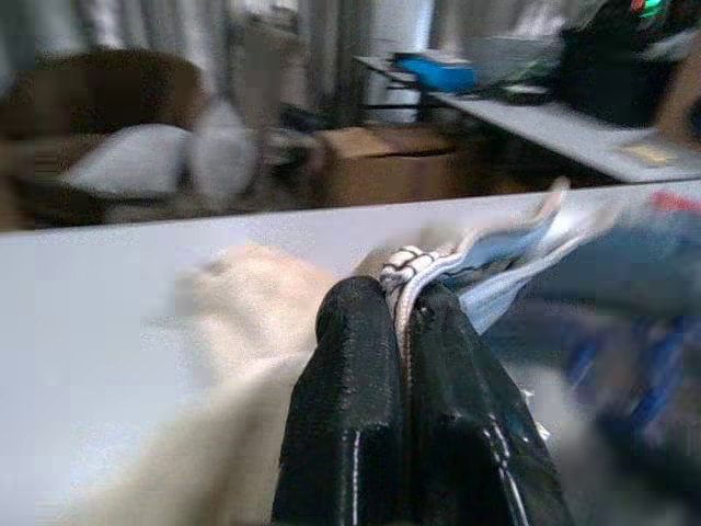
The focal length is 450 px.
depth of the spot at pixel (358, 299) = 0.079m
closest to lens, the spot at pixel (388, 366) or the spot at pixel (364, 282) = the spot at pixel (388, 366)
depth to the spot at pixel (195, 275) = 0.492m
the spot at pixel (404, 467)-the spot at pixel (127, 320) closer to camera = the spot at pixel (404, 467)
